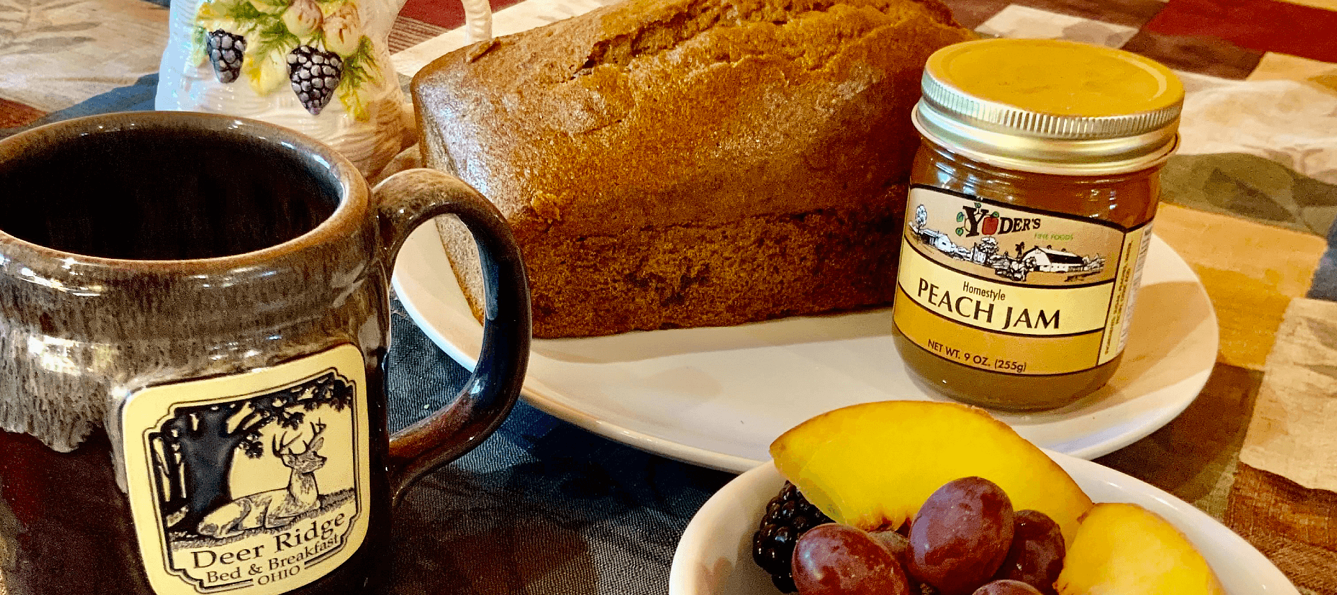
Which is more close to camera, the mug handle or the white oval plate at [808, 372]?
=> mug handle
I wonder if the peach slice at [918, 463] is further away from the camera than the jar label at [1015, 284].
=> No.
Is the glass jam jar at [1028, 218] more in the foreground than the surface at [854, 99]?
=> Yes.
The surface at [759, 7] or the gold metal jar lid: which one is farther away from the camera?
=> surface at [759, 7]
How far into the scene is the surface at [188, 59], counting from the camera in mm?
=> 555
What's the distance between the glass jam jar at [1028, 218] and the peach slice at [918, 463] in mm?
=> 103
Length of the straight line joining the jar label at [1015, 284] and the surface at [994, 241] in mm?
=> 13
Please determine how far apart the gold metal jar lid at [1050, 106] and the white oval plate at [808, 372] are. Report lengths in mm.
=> 113
